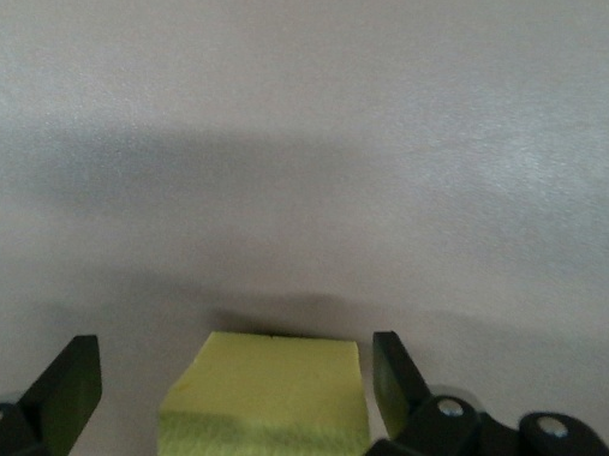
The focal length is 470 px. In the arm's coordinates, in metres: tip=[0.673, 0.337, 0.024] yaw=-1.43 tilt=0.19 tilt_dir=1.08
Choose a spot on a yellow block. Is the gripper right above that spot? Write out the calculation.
Yellow block: at (273, 389)
Spot straight below the gripper: (252, 314)
Error right in the picture: about 0.015 m
Error up in the picture: about -0.009 m
Picture right, in the arm's axes = (cos(yaw), sin(yaw)) = (cos(-1.43), sin(-1.43)) = (0.140, -0.990)
Picture up, in the arm's axes = (-sin(yaw), cos(yaw)) = (0.990, 0.140)
Move = error right * picture right + error up * picture up = 0.015 * (0.140, -0.990) + (-0.009) * (0.990, 0.140) = (-0.007, -0.016) m
Target = tip + move = (0.673, 0.337) + (-0.007, -0.016) = (0.666, 0.321) m
Distance to move = sqrt((-0.007)^2 + (-0.016)^2) = 0.017 m
Lined up (within 0.02 m)? 0.017 < 0.02, so yes
